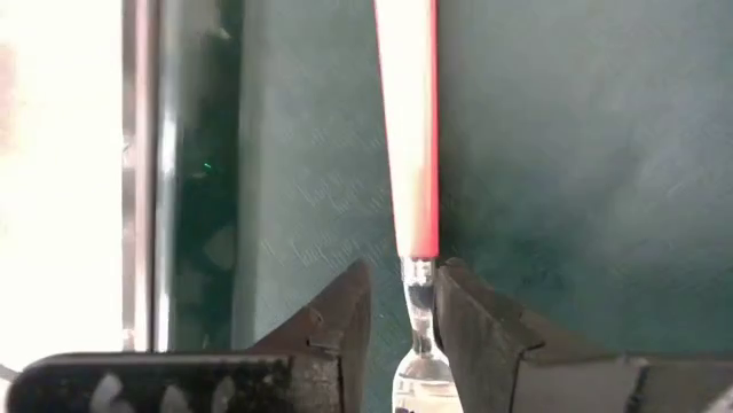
**Question:** The surface at (266, 137) or the surface at (507, 192): which one is nearer the camera?
[A] the surface at (507, 192)
[B] the surface at (266, 137)
**Answer:** [A]

**Question:** What is the distance between the camera and the surface at (338, 227)?
[A] 1.0 inches
[B] 3.1 inches
[C] 1.8 inches
[D] 5.4 inches
**Answer:** [D]

**Question:** Find the depth of the surface at (495, 135).
[A] 9.1 inches
[B] 4.6 inches
**Answer:** [B]

**Question:** From the camera, how far is the surface at (426, 259)?
[A] 2.7 inches
[B] 4.6 inches
**Answer:** [B]

**Question:** What is the distance between the surface at (266, 137) and the surface at (495, 135), measured point to point?
[A] 0.4 inches
[B] 0.9 inches
[C] 3.4 inches
[D] 1.7 inches
**Answer:** [C]

**Question:** Find the distance between the surface at (359, 103) and the camera.
[A] 3.5 inches
[B] 5.3 inches
**Answer:** [B]

**Question:** The surface at (207, 195) — depth?
[A] 11.0 inches
[B] 5.9 inches
**Answer:** [B]

**Question:** How far from the surface at (338, 227) is the surface at (426, 259)?
[A] 3.5 inches
[B] 0.9 inches
[C] 1.4 inches
[D] 2.2 inches
**Answer:** [C]

